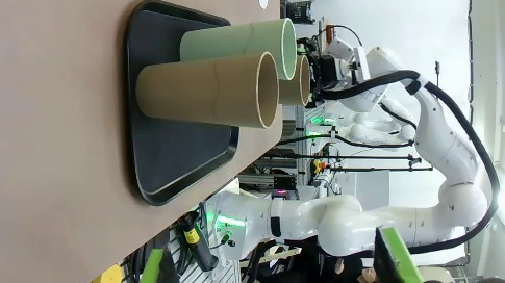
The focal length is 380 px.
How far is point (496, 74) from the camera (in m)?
3.535
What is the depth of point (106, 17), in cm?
36.8
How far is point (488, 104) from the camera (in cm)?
357.3
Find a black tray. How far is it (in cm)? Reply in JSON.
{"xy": [173, 152], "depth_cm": 51.2}
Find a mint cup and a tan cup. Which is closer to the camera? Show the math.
Mint cup: at (275, 37), depth ≈ 47.5 cm
Tan cup: at (233, 92), depth ≈ 38.2 cm
Depths: 38.2 < 47.5
Answer: tan cup
